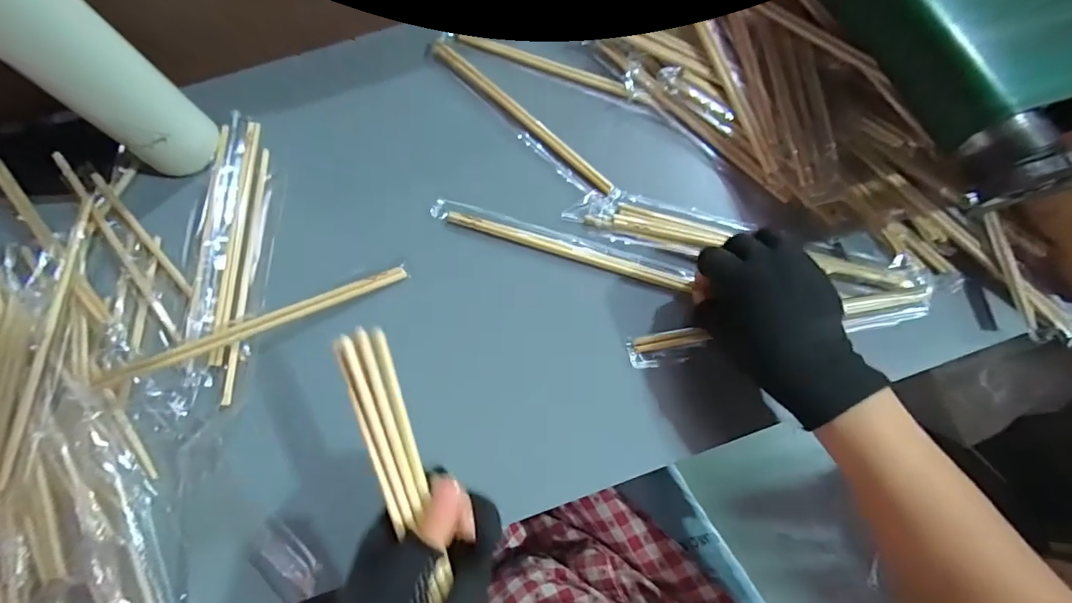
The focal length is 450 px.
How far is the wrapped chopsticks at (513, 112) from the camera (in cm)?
43.6
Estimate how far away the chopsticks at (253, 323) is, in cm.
37.0
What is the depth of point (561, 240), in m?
0.398
